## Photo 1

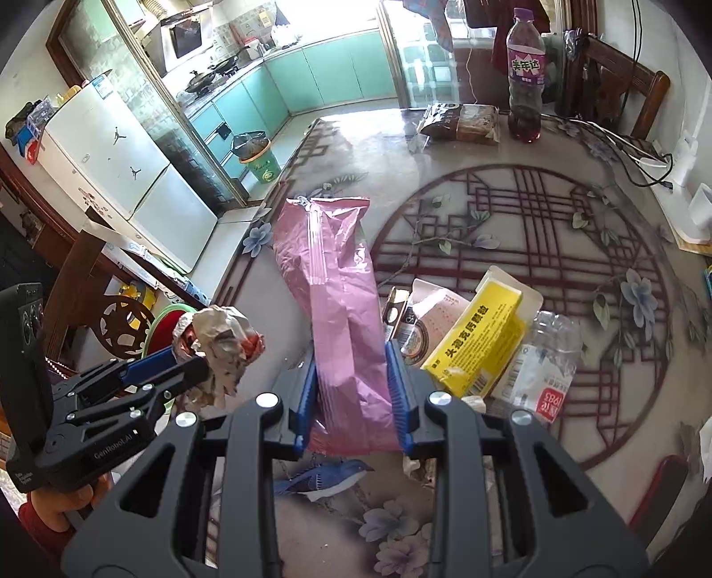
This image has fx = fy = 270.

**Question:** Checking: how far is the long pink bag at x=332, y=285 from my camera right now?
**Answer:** 0.124 m

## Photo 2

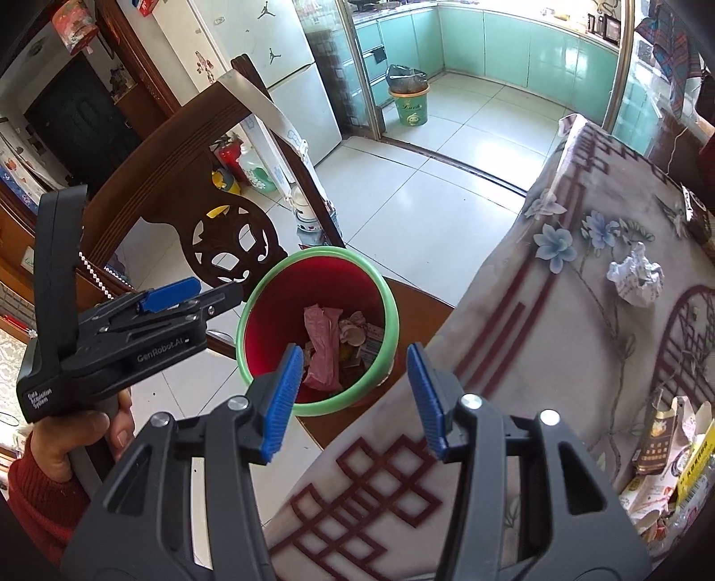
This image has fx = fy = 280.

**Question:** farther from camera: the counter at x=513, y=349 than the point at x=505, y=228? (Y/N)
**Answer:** N

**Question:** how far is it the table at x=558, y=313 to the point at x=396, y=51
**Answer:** 2.165 m

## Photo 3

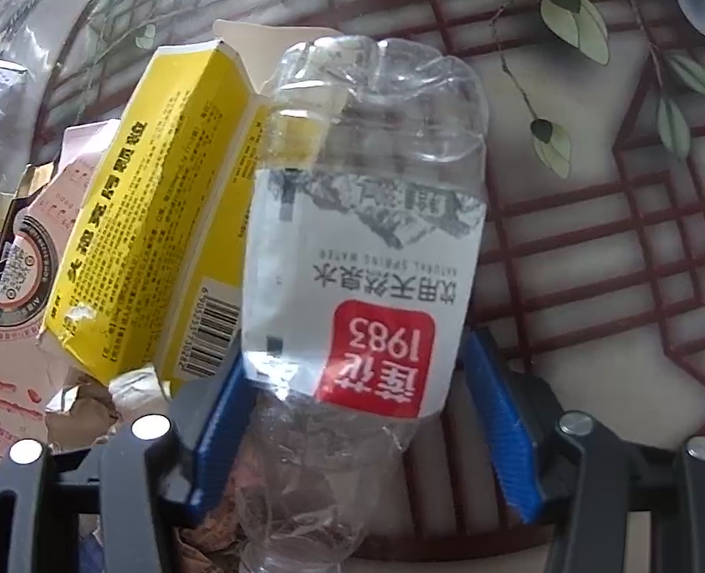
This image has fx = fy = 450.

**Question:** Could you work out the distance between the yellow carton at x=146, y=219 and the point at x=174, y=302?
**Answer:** 0.027 m

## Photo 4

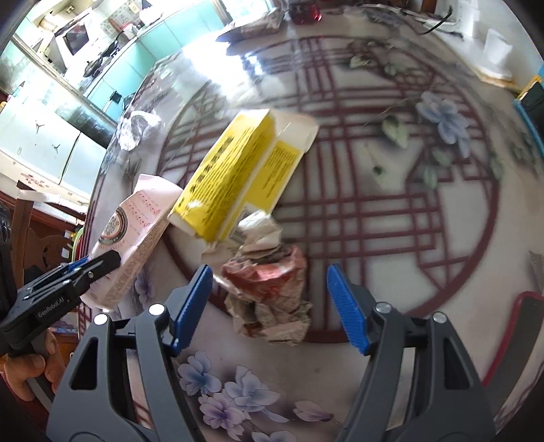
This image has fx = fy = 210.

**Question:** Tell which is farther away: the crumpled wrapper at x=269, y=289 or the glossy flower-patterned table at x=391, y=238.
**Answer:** the glossy flower-patterned table

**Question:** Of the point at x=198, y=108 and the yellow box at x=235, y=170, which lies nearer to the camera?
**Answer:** the yellow box at x=235, y=170

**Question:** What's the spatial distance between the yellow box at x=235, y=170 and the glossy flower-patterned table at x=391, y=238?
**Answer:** 0.133 m

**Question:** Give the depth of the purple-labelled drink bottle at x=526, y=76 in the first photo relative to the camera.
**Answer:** 0.269 m

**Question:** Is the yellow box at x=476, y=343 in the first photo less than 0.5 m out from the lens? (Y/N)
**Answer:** Y

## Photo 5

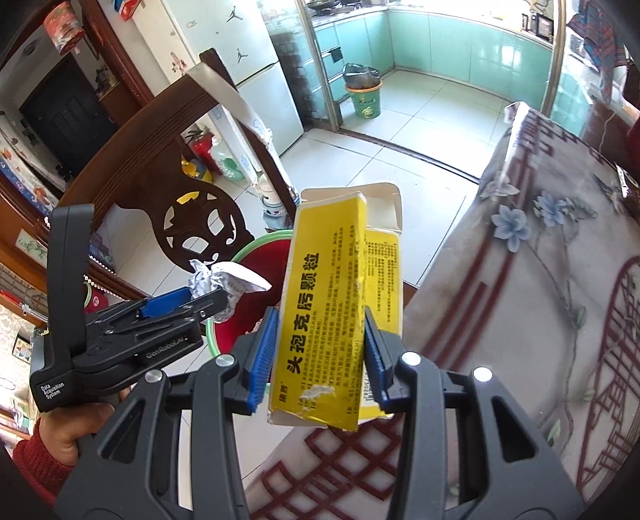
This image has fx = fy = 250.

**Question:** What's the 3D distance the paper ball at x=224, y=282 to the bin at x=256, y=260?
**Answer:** 0.215 m

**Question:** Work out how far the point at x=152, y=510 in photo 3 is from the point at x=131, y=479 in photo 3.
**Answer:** 0.008 m

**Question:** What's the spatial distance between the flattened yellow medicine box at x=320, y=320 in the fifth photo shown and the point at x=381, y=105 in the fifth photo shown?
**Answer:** 2.053 m

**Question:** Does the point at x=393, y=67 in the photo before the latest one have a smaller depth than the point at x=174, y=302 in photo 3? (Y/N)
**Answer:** N

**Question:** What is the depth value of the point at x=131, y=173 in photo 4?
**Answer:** 0.280 m

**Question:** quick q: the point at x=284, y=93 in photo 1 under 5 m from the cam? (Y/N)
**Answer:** Y

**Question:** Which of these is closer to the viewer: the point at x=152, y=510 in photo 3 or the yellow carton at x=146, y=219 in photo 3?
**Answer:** the point at x=152, y=510 in photo 3

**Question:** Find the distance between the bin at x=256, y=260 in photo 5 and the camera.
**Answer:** 0.422 m

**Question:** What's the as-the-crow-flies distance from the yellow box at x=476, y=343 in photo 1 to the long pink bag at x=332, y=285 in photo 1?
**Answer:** 0.148 m

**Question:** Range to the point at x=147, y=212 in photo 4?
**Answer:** 0.180 m

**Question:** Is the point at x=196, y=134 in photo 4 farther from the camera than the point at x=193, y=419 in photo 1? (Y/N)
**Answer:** Y

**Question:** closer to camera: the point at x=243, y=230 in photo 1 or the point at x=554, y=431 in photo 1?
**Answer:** the point at x=554, y=431 in photo 1

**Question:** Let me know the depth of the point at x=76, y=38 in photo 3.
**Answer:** 0.224 m

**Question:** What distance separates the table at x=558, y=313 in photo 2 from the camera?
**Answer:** 0.222 m

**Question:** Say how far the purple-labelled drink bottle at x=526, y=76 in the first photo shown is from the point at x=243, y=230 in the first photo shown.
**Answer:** 1.745 m

